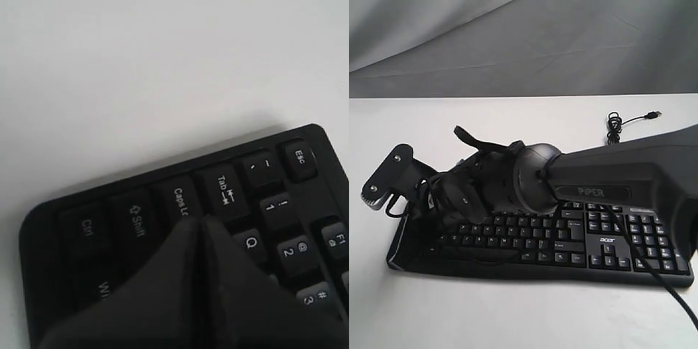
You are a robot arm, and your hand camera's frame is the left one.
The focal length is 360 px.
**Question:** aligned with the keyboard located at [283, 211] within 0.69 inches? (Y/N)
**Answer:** N

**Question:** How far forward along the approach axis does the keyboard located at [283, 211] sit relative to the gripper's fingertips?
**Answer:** 3.2 centimeters in the pointing direction.

